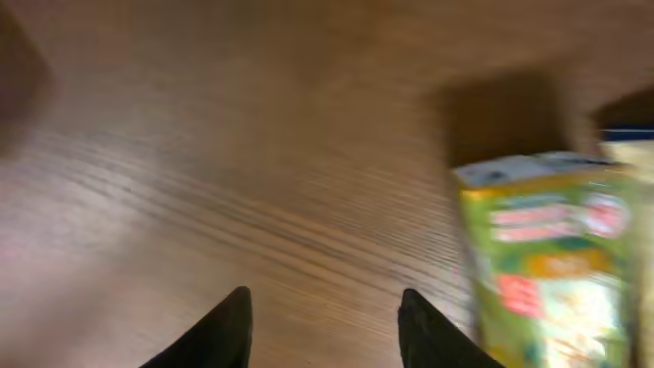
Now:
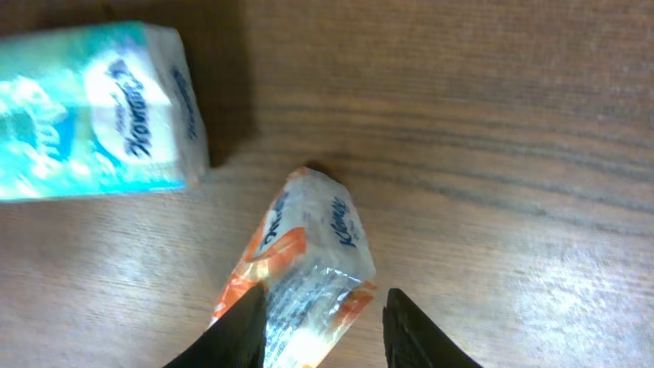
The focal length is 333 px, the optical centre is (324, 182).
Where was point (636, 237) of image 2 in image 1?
[173, 226]
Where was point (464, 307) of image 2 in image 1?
[108, 254]
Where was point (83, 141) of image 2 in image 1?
out of view
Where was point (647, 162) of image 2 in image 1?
[167, 185]
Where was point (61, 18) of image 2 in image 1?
out of view
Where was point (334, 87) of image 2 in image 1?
[30, 124]
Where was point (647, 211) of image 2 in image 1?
[174, 212]
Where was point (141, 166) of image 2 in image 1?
out of view
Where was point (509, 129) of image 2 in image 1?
[105, 157]
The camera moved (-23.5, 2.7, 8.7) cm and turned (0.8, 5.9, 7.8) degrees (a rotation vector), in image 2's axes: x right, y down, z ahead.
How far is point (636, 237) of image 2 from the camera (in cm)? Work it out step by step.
Same point in image 1: (173, 226)
Lens distortion: small
With the camera's turn undone = (173, 226) rotated by (-0.8, -5.9, -7.8) degrees = (137, 257)
Parallax in x = 137 - 636 = -499 px
Pixels from centre = 137 - 324 = -187 px
Depth = (focal length * move right - pixels from centre * move ahead) / parallax = (333 * (-23.5) - (-187) * 8.7) / (-499) = (-7825.5 - (-1626.9)) / (-499) = -6198.6 / (-499) = 12.4 cm
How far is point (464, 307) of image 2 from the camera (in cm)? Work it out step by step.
Same point in image 1: (108, 254)
Lens distortion: small
With the camera's turn undone = (108, 254) rotated by (-0.8, -5.9, -7.8) degrees = (68, 298)
Parallax in x = 68 - 464 = -396 px
Pixels from centre = 68 - 324 = -256 px
Depth = (focal length * move right - pixels from centre * move ahead) / parallax = (333 * (-23.5) - (-256) * 8.7) / (-396) = (-7825.5 - (-2227.2)) / (-396) = -5598.3 / (-396) = 14.1 cm
